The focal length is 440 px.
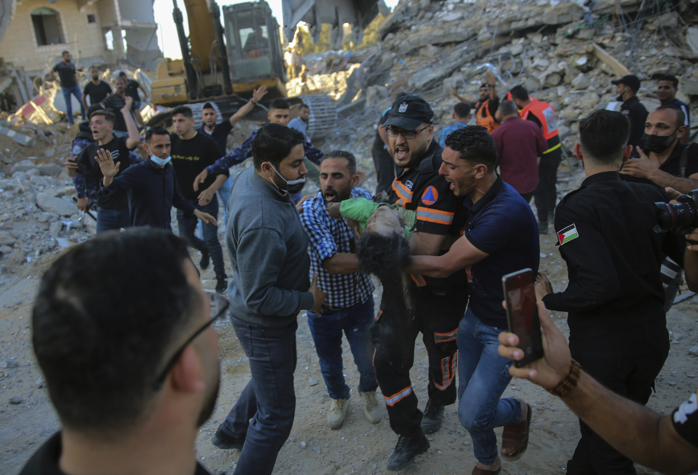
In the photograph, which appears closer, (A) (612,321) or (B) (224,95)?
(A) (612,321)

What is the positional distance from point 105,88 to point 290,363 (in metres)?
10.5

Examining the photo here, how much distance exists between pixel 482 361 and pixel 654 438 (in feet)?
3.81

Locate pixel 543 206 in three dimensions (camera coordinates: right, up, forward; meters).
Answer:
(2.91, 0.47, 6.52)

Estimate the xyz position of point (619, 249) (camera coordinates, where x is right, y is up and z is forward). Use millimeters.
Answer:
(1290, -59, 2078)

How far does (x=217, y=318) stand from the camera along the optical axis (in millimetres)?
1251

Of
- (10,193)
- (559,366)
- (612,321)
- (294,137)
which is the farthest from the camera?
(10,193)

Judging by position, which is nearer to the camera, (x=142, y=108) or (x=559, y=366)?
(x=559, y=366)

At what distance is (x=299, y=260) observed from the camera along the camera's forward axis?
2.55 meters

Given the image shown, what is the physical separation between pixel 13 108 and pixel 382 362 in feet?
77.1

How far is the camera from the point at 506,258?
2367mm

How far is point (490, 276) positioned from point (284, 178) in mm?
1300

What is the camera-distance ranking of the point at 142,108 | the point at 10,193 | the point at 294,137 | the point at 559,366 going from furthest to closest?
1. the point at 142,108
2. the point at 10,193
3. the point at 294,137
4. the point at 559,366

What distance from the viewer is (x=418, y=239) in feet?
8.29

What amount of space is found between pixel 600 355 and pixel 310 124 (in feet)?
32.8

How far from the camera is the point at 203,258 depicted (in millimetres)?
6066

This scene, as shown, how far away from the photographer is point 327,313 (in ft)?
10.1

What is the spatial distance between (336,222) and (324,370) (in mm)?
1148

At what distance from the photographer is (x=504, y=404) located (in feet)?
8.34

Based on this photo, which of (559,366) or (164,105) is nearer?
(559,366)

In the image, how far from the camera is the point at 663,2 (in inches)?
361

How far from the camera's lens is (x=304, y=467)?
2953 mm

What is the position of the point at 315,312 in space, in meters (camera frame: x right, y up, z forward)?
(-0.20, -0.44, 2.57)
